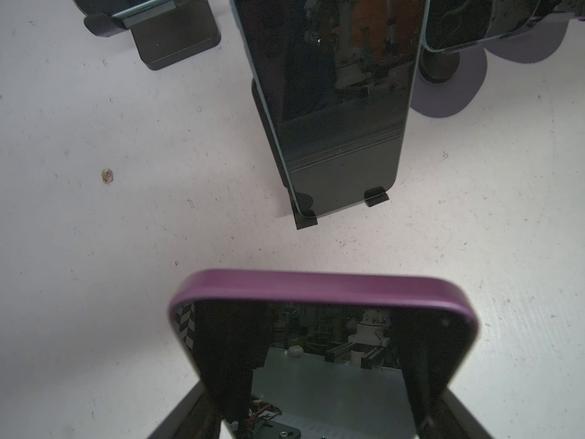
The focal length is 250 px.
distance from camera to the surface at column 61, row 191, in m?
0.235 m
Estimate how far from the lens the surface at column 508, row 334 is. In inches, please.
7.2 in
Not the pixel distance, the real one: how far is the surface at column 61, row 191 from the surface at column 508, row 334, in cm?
39.6 cm
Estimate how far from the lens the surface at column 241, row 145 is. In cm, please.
22.6 cm
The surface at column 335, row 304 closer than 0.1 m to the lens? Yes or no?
yes
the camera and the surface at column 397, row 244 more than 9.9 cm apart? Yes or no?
yes
